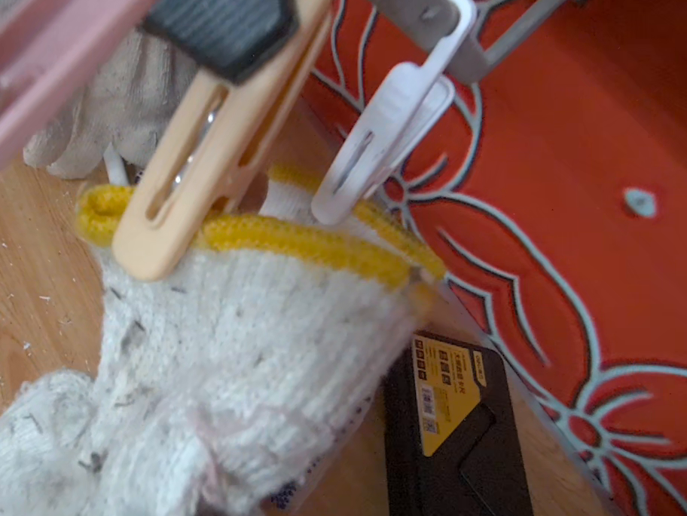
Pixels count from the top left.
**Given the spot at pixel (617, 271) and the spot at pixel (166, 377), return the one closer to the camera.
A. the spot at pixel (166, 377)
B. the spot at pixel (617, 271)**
A

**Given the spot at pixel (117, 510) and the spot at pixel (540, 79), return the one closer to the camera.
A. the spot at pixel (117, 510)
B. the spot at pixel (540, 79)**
A

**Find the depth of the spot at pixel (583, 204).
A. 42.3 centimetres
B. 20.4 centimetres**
A

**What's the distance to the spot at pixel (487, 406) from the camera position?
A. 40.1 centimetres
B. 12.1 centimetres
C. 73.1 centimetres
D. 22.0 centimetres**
A

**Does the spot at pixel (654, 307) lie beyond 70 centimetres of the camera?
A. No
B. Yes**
A

